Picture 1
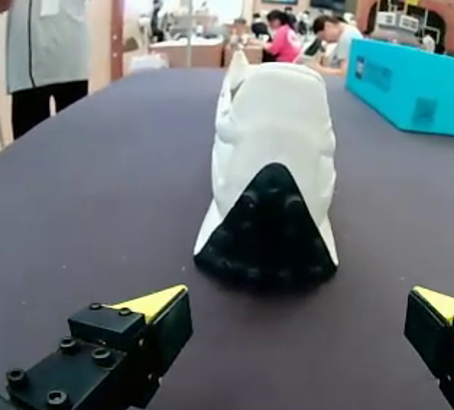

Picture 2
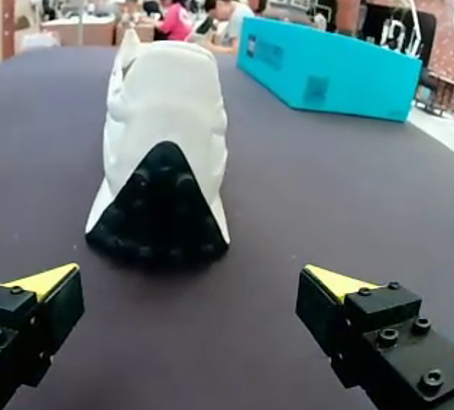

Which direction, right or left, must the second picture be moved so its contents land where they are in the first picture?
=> right
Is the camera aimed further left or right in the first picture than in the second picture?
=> left
